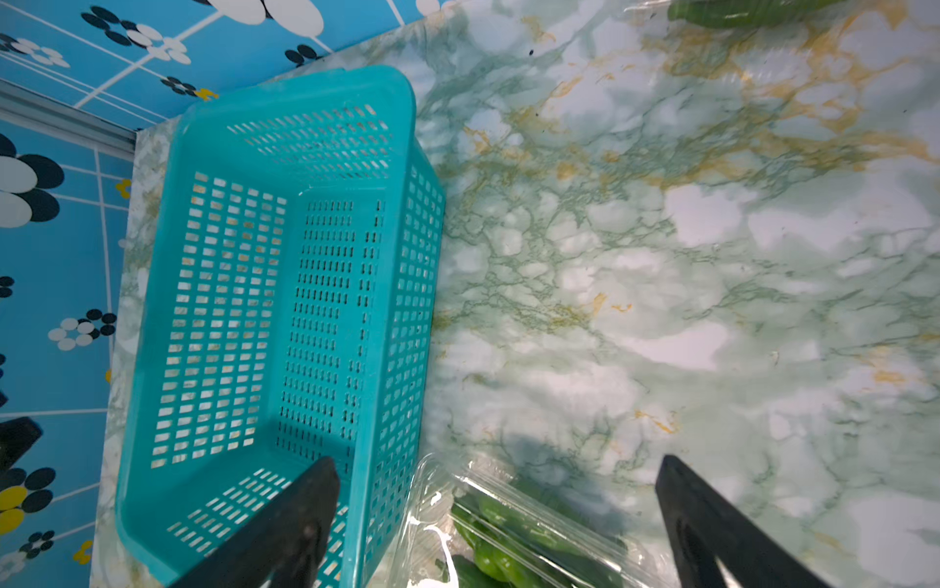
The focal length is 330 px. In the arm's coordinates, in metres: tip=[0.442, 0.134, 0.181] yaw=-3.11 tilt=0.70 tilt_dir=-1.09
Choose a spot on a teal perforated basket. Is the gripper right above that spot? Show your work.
Teal perforated basket: at (387, 284)
Spot straight below the gripper: (563, 396)
Offset right in the picture ≈ -0.090 m
Offset up in the picture ≈ 0.068 m
Picture right, in the arm's axes = (cos(yaw), sin(yaw)) = (cos(-3.11), sin(-3.11)) = (-1.000, -0.032)
Picture up, in the arm's axes = (-sin(yaw), cos(yaw)) = (0.032, -1.000)
Move = offset right * picture right + offset up * picture up = -0.090 * (-1.000, -0.032) + 0.068 * (0.032, -1.000) = (0.092, -0.065) m
Target = tip + move = (0.442, 0.134) + (0.092, -0.065) = (0.534, 0.069) m
Length of the move = sqrt(0.092^2 + (-0.065)^2) = 0.113 m
Lined up (within 0.02 m)? 0.113 >= 0.02, so no
